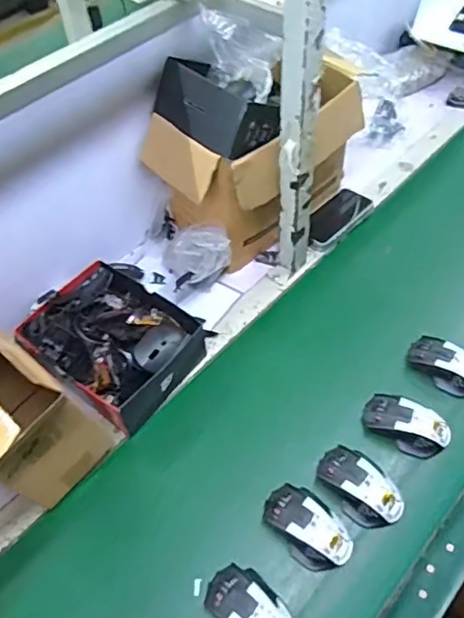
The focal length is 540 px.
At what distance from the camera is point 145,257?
1046mm

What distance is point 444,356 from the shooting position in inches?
32.66

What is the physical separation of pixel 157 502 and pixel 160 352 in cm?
21.0

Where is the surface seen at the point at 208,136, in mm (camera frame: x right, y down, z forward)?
(-35, -259, 799)

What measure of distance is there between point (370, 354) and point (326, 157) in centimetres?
34.2

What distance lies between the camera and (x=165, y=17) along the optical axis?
0.808 m

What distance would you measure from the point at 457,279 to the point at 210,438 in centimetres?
53.0

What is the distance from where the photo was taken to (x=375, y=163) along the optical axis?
116.2cm

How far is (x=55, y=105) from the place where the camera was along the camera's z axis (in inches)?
30.27

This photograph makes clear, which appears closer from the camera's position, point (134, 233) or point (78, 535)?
point (78, 535)

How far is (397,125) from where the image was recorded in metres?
1.213

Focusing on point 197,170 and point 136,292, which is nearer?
point 197,170

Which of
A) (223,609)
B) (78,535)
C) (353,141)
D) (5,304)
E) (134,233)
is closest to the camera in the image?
(223,609)

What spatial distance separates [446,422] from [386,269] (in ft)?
1.044

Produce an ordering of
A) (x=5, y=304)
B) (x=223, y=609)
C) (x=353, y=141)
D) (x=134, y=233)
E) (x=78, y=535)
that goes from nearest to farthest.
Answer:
1. (x=223, y=609)
2. (x=78, y=535)
3. (x=5, y=304)
4. (x=134, y=233)
5. (x=353, y=141)

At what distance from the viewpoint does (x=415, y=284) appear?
97.2 cm

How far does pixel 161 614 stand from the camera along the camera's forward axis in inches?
27.15

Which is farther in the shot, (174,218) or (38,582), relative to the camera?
(174,218)

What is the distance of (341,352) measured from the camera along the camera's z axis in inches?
34.43

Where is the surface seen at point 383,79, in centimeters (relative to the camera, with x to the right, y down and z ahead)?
(34.5, -52.2, 122.1)

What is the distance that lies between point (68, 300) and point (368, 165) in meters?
0.698

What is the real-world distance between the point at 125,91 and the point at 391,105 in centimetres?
67.7

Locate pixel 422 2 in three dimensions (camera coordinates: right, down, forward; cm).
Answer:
(45.0, -72.4, 126.6)
